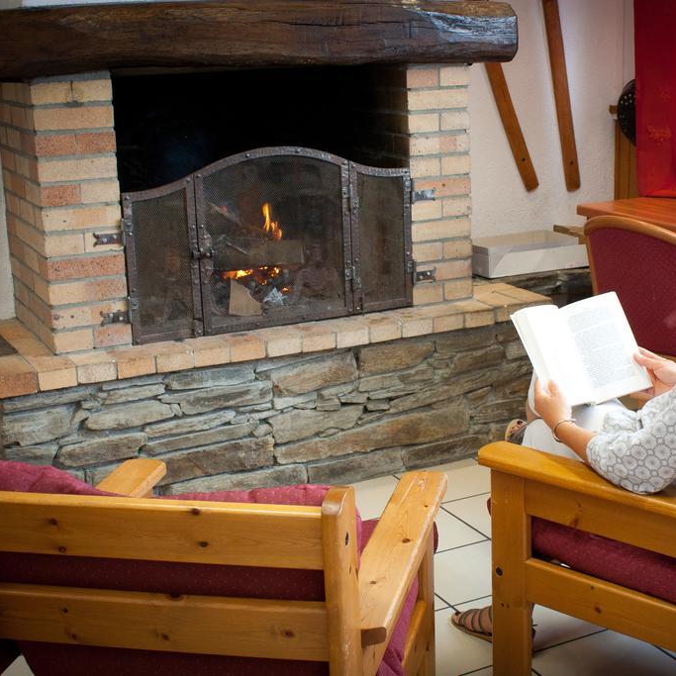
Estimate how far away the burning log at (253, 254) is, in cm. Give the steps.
Edge pixels: (213, 254), (304, 251)
Physical size ≈ 26.9 cm
Apparent size = √((304 - 213)² + (254 - 251)²) = 91 px
Focal length ≈ 1100 px
Distance = focal length × physical size / apparent size = 1100 × 26.9 / 91 = 325.2 cm
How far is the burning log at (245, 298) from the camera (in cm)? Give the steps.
Edge pixels: (236, 280), (236, 316)
Physical size ≈ 10.5 cm
Apparent size = 316 - 280 = 36 px
Distance = focal length × physical size / apparent size = 1100 × 10.5 / 36 = 320.8 cm
